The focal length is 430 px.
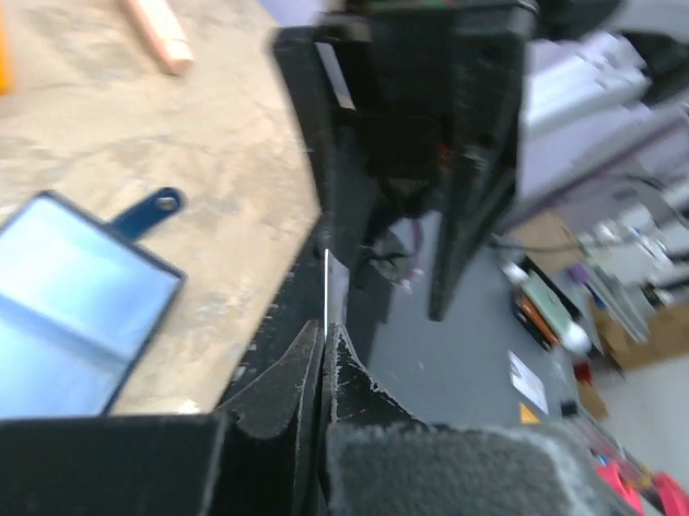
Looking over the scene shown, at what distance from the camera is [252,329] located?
0.341 meters

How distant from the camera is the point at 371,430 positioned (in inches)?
1.33

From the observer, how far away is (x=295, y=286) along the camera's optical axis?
396mm

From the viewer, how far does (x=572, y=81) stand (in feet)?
1.340

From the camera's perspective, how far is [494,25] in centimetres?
13.6

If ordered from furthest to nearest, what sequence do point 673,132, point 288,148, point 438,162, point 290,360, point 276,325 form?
point 673,132 → point 288,148 → point 276,325 → point 438,162 → point 290,360

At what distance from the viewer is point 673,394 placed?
2.327 meters

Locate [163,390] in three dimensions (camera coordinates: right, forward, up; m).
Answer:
(-0.115, 0.269, -0.084)

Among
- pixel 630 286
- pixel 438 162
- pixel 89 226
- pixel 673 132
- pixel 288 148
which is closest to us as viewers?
pixel 438 162

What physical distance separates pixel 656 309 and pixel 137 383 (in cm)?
154.1

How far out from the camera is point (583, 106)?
0.414m

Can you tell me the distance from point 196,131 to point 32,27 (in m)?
0.139

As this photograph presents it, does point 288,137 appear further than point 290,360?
Yes

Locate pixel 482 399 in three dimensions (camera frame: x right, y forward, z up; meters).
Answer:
(0.171, 0.521, -0.175)

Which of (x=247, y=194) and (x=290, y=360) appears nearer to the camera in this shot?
(x=290, y=360)

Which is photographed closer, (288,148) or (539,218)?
(288,148)

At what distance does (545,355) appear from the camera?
2.405ft

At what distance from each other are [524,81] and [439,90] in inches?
1.43

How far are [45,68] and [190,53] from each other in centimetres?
16.8

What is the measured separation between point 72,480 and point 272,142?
48.5 cm

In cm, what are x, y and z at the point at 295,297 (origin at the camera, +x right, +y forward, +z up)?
(-4.4, 38.9, -3.6)

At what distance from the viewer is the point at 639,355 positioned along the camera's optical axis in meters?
2.505

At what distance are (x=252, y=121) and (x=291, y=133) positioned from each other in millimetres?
61
